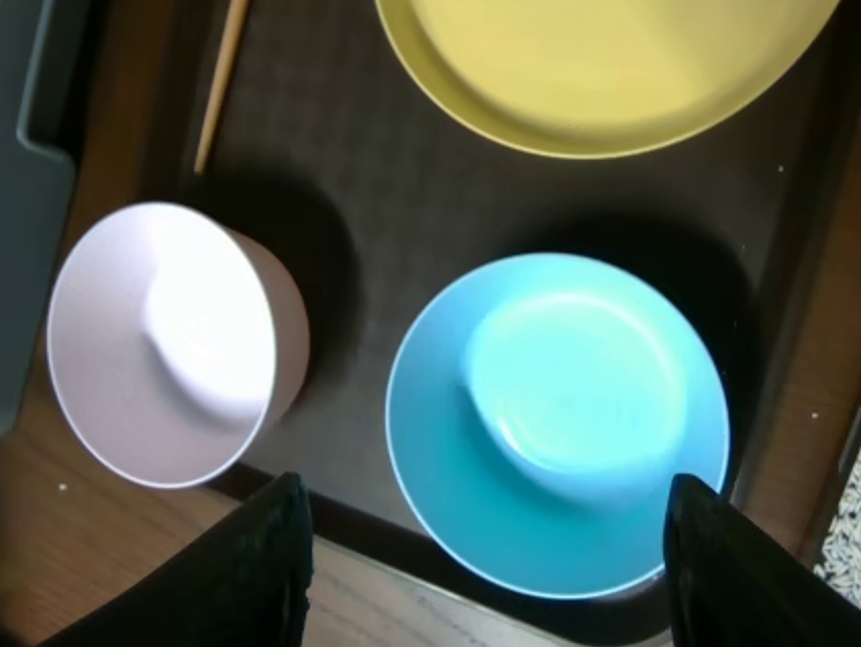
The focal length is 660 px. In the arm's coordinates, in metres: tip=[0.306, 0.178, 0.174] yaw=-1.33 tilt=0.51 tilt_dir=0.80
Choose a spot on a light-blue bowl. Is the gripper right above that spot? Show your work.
Light-blue bowl: at (555, 399)
Where the gripper would land: (606, 381)
Gap right in the image ~ -0.021 m
Gap up in the image ~ -0.008 m
Image right, in the arm's axes = (cos(yaw), sin(yaw)) = (cos(-1.33), sin(-1.33)) = (0.238, -0.971)
Image up, in the arm's axes = (-sin(yaw), cos(yaw)) = (0.971, 0.238)
Move = gap right * image right + gap up * image up = -0.021 * (0.238, -0.971) + (-0.008) * (0.971, 0.238) = (-0.013, 0.018) m
Goal = tip + move = (0.306, 0.178) + (-0.013, 0.018) = (0.293, 0.196) m
Distance to move = sqrt((-0.013)**2 + 0.018**2) = 0.022 m
Lined up (within 0.02 m)? 0.022 >= 0.02, so no
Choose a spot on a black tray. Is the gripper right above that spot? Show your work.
Black tray: at (378, 194)
Where the gripper would land: (606, 381)
Gap right in the image ~ -0.101 m
Gap up in the image ~ 0.077 m
Image right, in the arm's axes = (cos(yaw), sin(yaw)) = (cos(-1.33), sin(-1.33)) = (0.238, -0.971)
Image up, in the arm's axes = (-sin(yaw), cos(yaw)) = (0.971, 0.238)
Move = gap right * image right + gap up * image up = -0.101 * (0.238, -0.971) + 0.077 * (0.971, 0.238) = (0.051, 0.116) m
Goal = tip + move = (0.306, 0.178) + (0.051, 0.116) = (0.357, 0.294) m
Distance to move = sqrt(0.051**2 + 0.116**2) = 0.127 m
Lined up (within 0.02 m)? 0.127 >= 0.02, so no
